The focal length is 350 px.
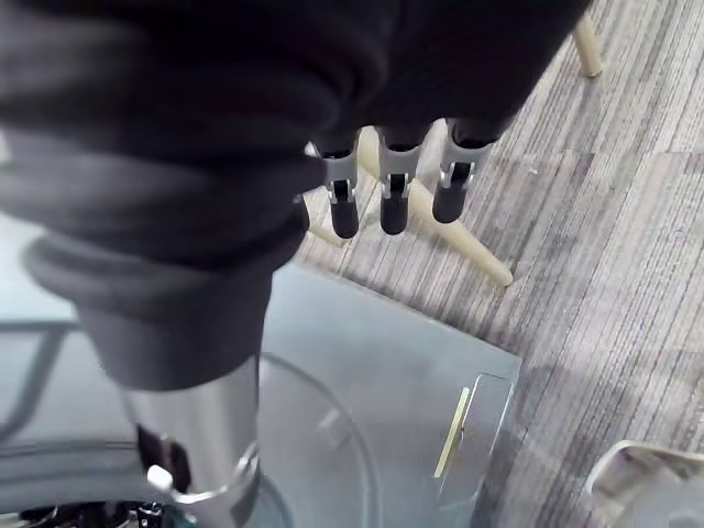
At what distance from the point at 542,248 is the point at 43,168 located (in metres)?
0.550

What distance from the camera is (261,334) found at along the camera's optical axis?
0.072 metres

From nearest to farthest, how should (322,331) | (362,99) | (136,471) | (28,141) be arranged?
(28,141) < (362,99) < (136,471) < (322,331)

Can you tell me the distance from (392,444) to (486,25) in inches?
10.50

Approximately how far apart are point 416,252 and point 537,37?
22.34 inches

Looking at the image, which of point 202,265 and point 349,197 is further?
point 349,197

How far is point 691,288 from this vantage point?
0.377 metres

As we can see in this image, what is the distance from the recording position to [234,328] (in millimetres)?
64

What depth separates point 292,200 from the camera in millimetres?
61

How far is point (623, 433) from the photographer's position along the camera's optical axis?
0.378m

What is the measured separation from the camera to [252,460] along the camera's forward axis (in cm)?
8.2

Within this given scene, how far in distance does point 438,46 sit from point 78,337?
0.142 m

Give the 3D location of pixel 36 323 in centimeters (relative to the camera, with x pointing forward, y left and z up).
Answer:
(11.8, 10.1, -1.5)

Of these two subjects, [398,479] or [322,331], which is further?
[398,479]

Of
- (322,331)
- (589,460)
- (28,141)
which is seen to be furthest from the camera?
(589,460)

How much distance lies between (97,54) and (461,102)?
0.071m

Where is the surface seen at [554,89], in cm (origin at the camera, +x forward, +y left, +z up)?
(54.1, -34.1, 29.7)

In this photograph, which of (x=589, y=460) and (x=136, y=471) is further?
(x=589, y=460)

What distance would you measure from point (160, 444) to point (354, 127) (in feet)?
0.283

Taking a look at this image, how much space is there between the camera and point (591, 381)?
1.353ft

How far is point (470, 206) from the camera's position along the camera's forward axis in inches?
22.79

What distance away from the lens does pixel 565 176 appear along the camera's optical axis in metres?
0.496

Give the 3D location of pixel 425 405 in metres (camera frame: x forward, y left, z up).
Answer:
(0.284, -0.073, -0.102)
